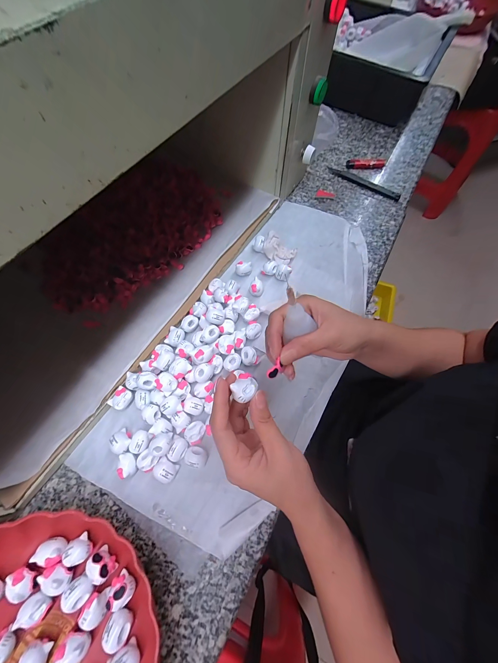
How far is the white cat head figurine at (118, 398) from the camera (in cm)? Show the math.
Opposite edges: (128, 389), (114, 408)
True span ≈ 3.0 cm
Span in pixels = √((128 - 114)² + (408 - 389)²) = 24 px
Focal length ≈ 240 px
Distance = focal length · true span / span in pixels = 240 · 3.0 / 24 = 30.0 cm
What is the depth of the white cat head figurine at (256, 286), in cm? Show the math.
Opposite edges: (255, 276), (255, 297)
True span ≈ 3.2 cm
Span in pixels = 297 - 276 = 21 px
Distance = focal length · true span / span in pixels = 240 · 3.2 / 21 = 36.6 cm
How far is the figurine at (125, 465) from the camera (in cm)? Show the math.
Opposite edges: (126, 452), (126, 478)
True span ≈ 3.0 cm
Span in pixels = 478 - 452 = 26 px
Distance = focal length · true span / span in pixels = 240 · 3.0 / 26 = 27.7 cm
